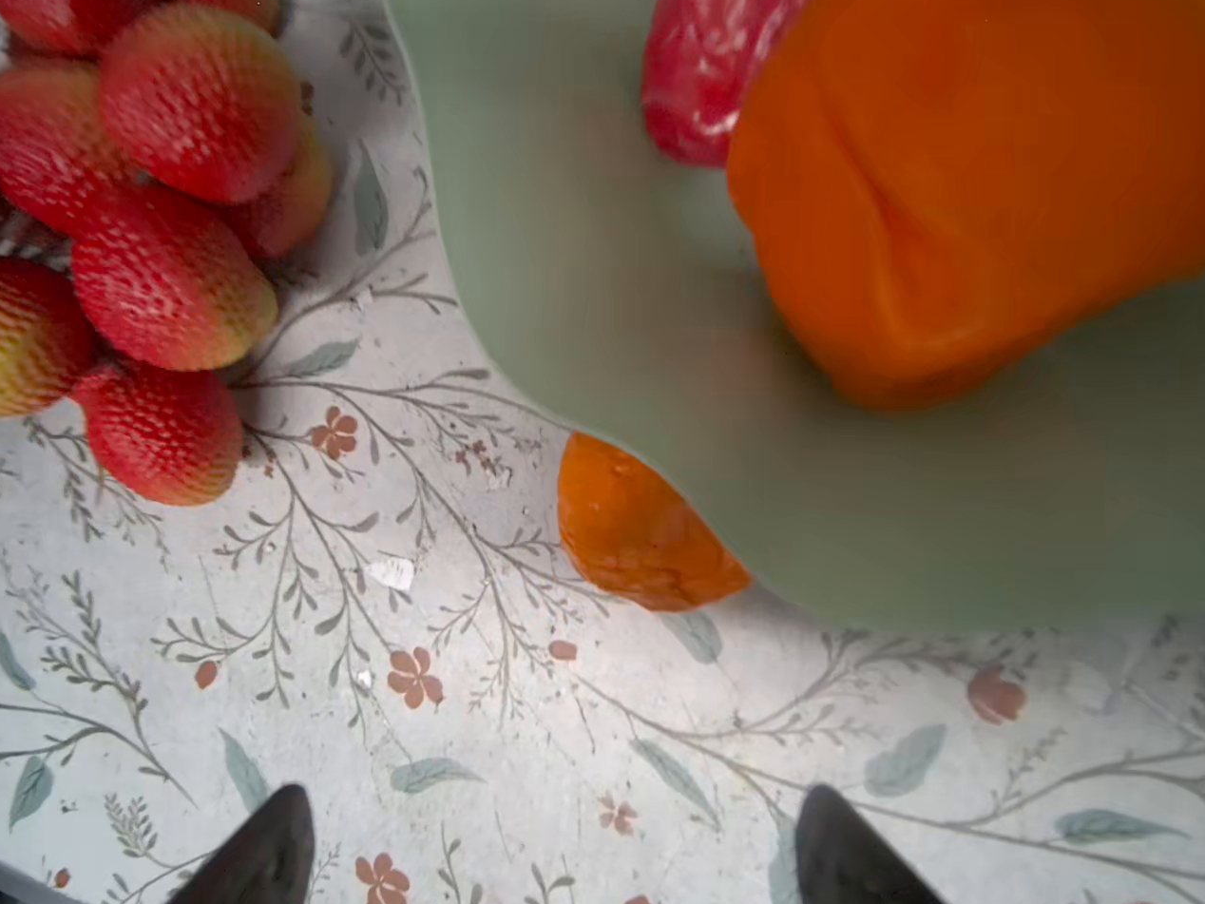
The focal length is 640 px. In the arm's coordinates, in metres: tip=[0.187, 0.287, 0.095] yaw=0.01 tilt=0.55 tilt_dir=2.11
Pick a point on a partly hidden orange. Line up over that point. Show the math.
Partly hidden orange: pixel (630, 535)
Where the gripper would land: (643, 654)
Error right in the picture ≈ 0.004 m
Error up in the picture ≈ 0.035 m
Picture right, in the arm's axes = (cos(yaw), sin(yaw)) = (cos(0.01), sin(0.01)) = (1.000, 0.010)
Picture up, in the arm's axes = (-sin(yaw), cos(yaw)) = (-0.010, 1.000)
Move = error right × picture right + error up × picture up = 0.004 × (1.000, 0.010) + 0.035 × (-0.010, 1.000) = (0.004, 0.035) m
Goal = tip + move = (0.187, 0.287) + (0.004, 0.035) = (0.191, 0.322) m
Distance to move = √(0.004² + 0.035²) = 0.035 m
Lined up to begin with (within 0.02 m)? 0.035 ≥ 0.02, so no
